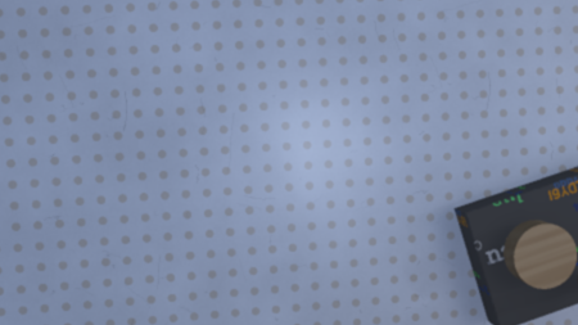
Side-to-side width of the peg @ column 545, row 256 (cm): 3 centimetres
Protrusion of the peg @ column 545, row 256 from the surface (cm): 1 centimetre
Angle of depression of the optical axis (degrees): 84°
